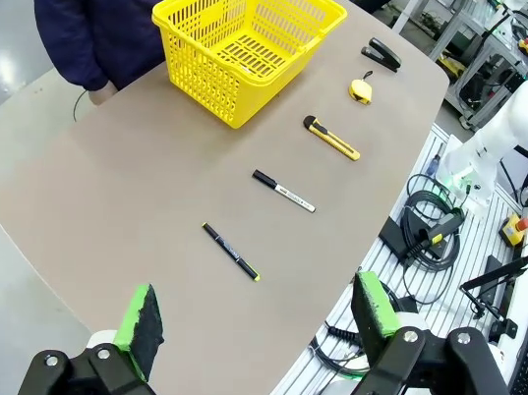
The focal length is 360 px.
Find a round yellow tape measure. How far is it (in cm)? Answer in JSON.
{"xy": [361, 88], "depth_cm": 82.7}
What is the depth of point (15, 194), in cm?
57.1
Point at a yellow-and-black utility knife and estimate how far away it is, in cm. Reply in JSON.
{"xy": [330, 138], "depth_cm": 74.5}
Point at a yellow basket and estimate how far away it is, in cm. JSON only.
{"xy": [248, 37], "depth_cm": 85.8}
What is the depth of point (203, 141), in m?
0.691
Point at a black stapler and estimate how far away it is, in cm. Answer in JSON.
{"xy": [381, 53], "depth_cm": 90.2}
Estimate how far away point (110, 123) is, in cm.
67.4
